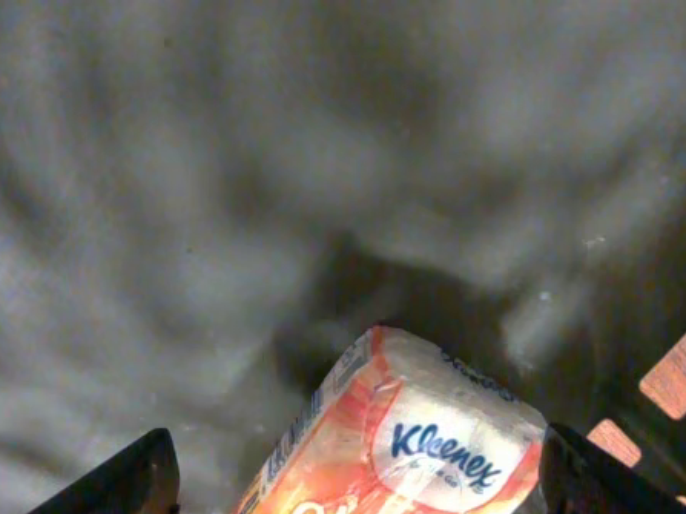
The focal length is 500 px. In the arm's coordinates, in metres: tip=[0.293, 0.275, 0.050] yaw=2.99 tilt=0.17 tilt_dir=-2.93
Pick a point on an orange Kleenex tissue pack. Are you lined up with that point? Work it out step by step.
Orange Kleenex tissue pack: pixel (438, 438)
Spot straight below the gripper: (346, 400)
Offset right in the image ≈ 0.021 m
Offset up in the image ≈ -0.010 m
Image right, in the arm's axes = (cos(yaw), sin(yaw)) = (cos(2.99), sin(2.99)) = (-0.989, 0.151)
Image up, in the arm's axes = (-sin(yaw), cos(yaw)) = (-0.151, -0.989)
Move = offset right × image right + offset up × image up = 0.021 × (-0.989, 0.151) + (-0.010) × (-0.151, -0.989) = (-0.019, 0.013) m
New position = tip + move = (0.293, 0.275) + (-0.019, 0.013) = (0.274, 0.288) m
Length of the move = √((-0.019)² + 0.013²) = 0.023 m
Lined up (within 0.02 m)? 0.023 ≥ 0.02, so no
